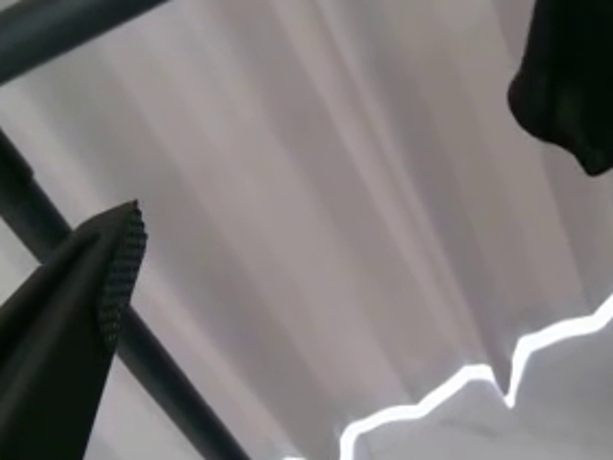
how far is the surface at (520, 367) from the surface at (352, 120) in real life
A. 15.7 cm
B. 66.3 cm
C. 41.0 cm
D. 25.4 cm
B.

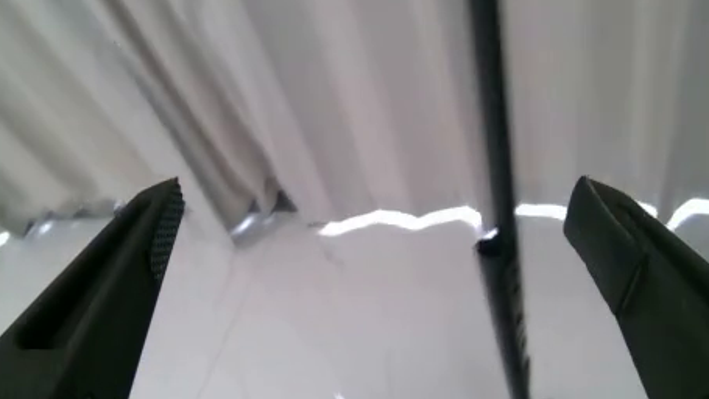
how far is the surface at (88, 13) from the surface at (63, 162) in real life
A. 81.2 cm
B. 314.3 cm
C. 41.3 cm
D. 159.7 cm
A.

